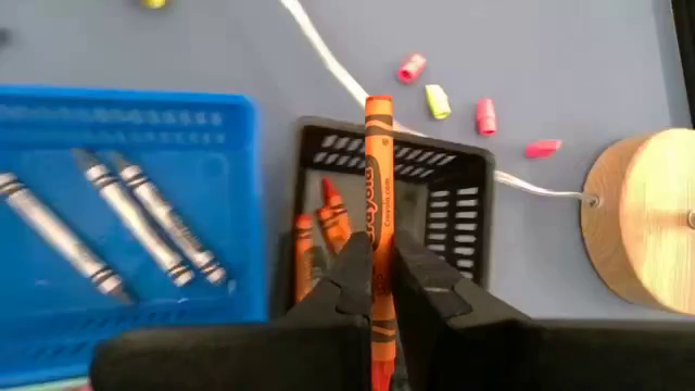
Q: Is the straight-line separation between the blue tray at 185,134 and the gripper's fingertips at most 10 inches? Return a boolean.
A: true
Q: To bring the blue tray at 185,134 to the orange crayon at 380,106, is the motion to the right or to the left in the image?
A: right
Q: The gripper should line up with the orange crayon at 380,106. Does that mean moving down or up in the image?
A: up
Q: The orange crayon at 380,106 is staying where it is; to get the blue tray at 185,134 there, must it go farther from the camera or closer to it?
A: closer
